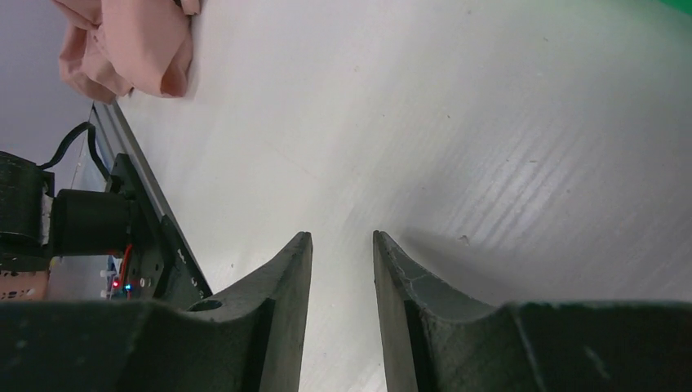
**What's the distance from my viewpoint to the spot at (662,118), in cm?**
approximately 10.0 cm

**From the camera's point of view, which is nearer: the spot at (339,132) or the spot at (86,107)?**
the spot at (339,132)

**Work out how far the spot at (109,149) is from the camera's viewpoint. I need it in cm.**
approximately 47.1 cm

